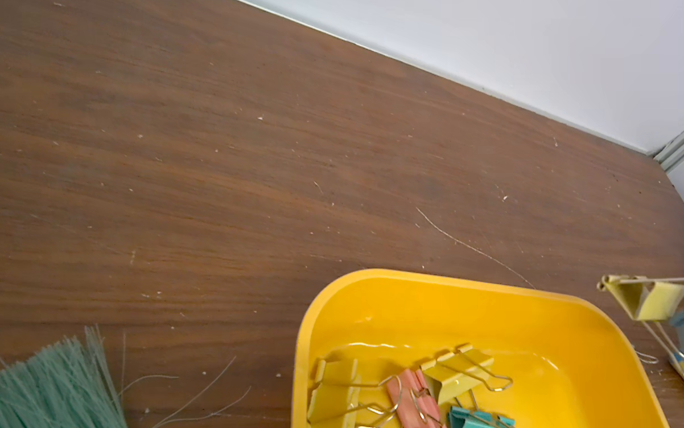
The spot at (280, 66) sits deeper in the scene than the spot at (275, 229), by 0.12 metres.
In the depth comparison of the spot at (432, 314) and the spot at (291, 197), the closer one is the spot at (432, 314).
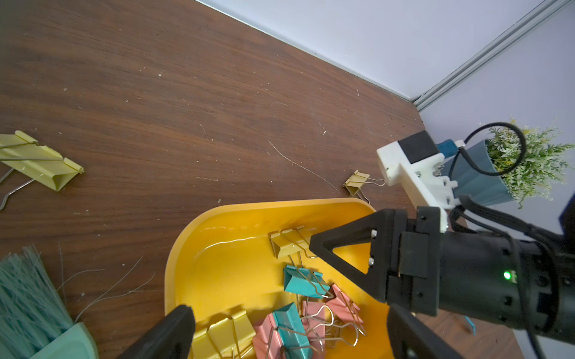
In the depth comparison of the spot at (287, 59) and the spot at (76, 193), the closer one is the spot at (76, 193).
